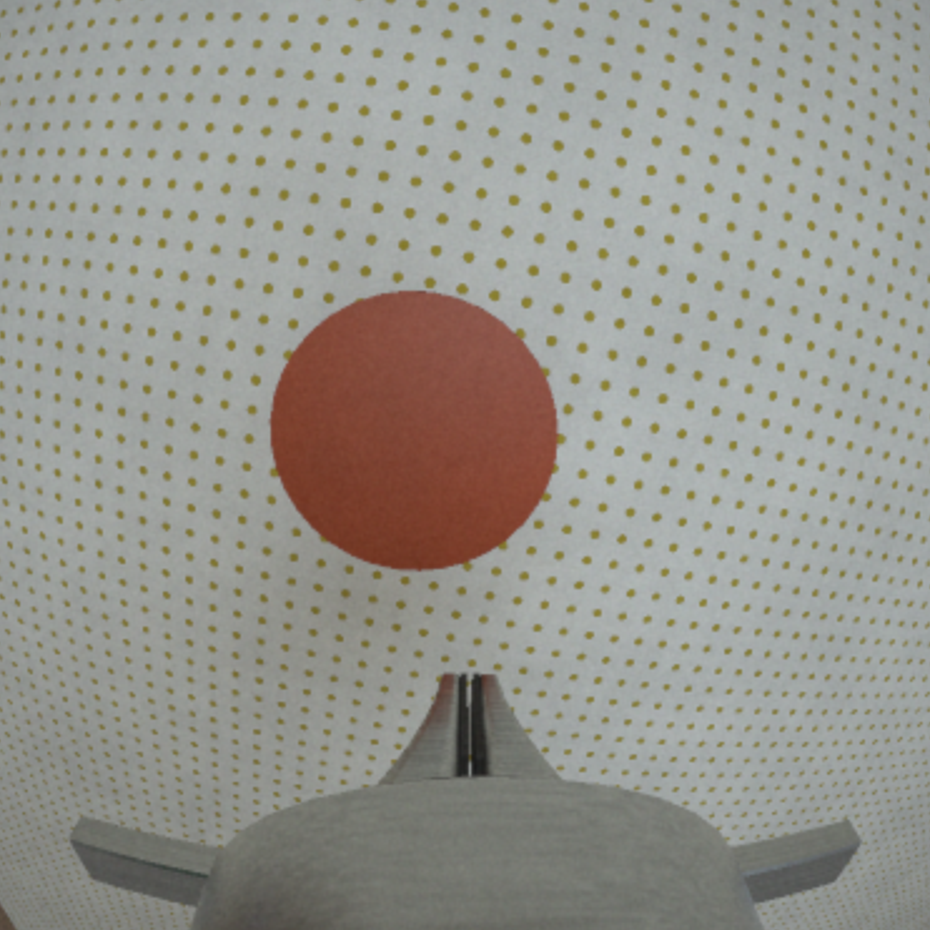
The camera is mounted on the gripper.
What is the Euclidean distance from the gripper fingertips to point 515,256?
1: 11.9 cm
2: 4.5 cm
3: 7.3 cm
1
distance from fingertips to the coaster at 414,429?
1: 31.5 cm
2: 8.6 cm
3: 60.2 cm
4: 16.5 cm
2
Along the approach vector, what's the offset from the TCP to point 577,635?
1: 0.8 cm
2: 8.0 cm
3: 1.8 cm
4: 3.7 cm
2
